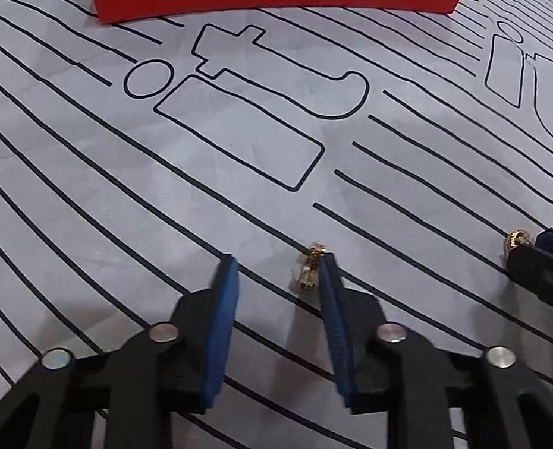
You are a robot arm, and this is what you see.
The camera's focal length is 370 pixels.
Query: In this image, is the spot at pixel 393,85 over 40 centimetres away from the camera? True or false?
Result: False
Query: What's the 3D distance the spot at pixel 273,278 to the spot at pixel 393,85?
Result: Roughly 11.8 centimetres in a straight line.
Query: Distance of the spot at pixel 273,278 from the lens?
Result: Looks like 13.2 centimetres.
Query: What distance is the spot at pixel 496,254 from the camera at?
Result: The camera is 14.4 centimetres from the spot at pixel 496,254.
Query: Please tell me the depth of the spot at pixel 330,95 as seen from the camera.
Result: Close to 16.7 centimetres.
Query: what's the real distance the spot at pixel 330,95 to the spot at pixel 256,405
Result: Approximately 13.8 centimetres.
